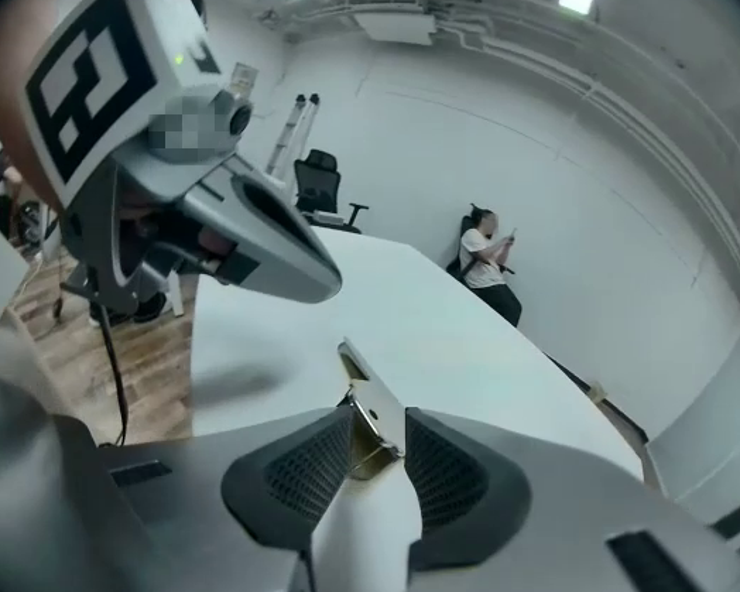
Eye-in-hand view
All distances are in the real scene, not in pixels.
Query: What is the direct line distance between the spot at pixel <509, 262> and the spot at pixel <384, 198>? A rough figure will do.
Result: 160 centimeters.
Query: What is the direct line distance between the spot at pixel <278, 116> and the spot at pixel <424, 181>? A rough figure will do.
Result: 264 centimeters.
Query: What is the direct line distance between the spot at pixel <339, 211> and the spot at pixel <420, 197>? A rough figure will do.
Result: 110 centimeters.
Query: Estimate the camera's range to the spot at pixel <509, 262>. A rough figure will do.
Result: 203 centimeters.
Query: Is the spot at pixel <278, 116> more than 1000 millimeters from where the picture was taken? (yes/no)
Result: Yes.
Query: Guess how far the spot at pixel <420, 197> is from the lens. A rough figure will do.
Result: 224 centimeters.
